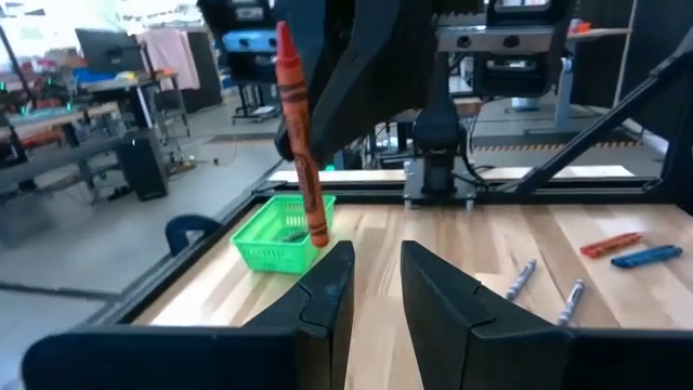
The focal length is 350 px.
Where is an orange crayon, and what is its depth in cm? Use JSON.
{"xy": [289, 74], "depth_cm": 11.6}
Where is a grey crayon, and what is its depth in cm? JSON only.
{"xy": [521, 282], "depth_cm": 41.6}
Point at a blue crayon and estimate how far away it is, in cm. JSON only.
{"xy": [661, 254], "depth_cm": 43.0}
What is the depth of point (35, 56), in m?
3.260
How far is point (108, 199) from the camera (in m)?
3.336
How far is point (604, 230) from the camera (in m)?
0.505
